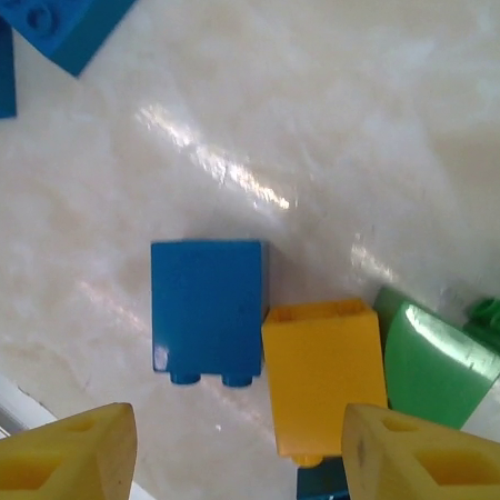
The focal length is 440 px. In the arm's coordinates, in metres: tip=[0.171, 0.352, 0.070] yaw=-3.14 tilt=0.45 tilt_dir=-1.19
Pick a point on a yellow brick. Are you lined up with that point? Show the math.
Yellow brick: pixel (320, 378)
Spot straight below the gripper: (257, 382)
Offset right in the picture ~ 0.018 m
Offset up in the picture ~ 0.003 m
Picture right, in the arm's axes = (cos(yaw), sin(yaw)) = (cos(-3.14), sin(-3.14)) = (-1.000, -0.002)
Picture up, in the arm's axes = (-sin(yaw), cos(yaw)) = (0.002, -1.000)
Move = offset right * picture right + offset up * picture up = 0.018 * (-1.000, -0.002) + 0.003 * (0.002, -1.000) = (-0.018, -0.003) m
New position = tip + move = (0.171, 0.352) + (-0.018, -0.003) = (0.153, 0.349) m
Length of the move = sqrt((-0.018)**2 + (-0.003)**2) = 0.018 m
Lined up (within 0.02 m)? 0.018 < 0.02, so yes
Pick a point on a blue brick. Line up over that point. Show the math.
Blue brick: pixel (209, 322)
Spot straight below the gripper: (257, 382)
Offset right in the picture ~ -0.014 m
Offset up in the picture ~ 0.017 m
Picture right, in the arm's axes = (cos(yaw), sin(yaw)) = (cos(-3.14), sin(-3.14)) = (-1.000, -0.002)
Picture up, in the arm's axes = (-sin(yaw), cos(yaw)) = (0.002, -1.000)
Move = offset right * picture right + offset up * picture up = -0.014 * (-1.000, -0.002) + 0.017 * (0.002, -1.000) = (0.014, -0.017) m
New position = tip + move = (0.171, 0.352) + (0.014, -0.017) = (0.185, 0.335) m
Length of the move = sqrt(0.014**2 + (-0.017)**2) = 0.022 m
Lined up already (within 0.02 m)? 0.022 >= 0.02, so no
